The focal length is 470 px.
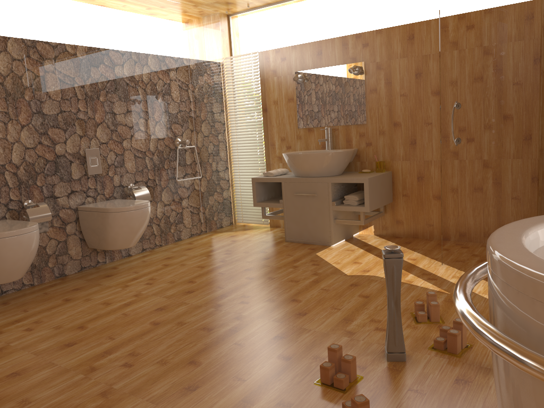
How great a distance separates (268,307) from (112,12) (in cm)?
270

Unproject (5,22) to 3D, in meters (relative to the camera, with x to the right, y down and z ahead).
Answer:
(-1.76, -1.20, 3.11)

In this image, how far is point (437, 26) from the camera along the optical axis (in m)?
3.63

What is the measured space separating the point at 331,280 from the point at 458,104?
4.54 ft

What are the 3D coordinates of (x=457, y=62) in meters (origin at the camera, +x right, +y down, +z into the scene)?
(1.16, -0.88, 2.96)

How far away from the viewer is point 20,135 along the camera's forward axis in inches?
126

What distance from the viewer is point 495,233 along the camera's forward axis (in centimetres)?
115

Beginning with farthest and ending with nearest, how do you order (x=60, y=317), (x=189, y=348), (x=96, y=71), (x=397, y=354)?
(x=96, y=71)
(x=60, y=317)
(x=189, y=348)
(x=397, y=354)

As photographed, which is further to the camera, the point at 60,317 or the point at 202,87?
the point at 202,87

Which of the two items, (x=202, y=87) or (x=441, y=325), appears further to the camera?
(x=202, y=87)

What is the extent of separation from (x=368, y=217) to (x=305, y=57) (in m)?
1.60

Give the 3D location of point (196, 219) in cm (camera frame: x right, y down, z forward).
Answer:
(-74, 15, 463)

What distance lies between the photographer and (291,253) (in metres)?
3.78

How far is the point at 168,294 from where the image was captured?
2.98 metres

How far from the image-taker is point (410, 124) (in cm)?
387

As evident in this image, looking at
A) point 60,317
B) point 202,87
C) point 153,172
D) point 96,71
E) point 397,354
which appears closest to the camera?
point 397,354

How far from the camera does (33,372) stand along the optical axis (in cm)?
206

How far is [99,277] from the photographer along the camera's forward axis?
3456mm

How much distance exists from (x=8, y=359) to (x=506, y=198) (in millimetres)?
3081

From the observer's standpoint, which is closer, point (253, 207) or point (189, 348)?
point (189, 348)

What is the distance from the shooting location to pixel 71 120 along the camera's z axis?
3.51 metres

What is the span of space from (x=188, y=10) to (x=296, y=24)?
40.4 inches

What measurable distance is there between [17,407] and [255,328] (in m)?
1.07
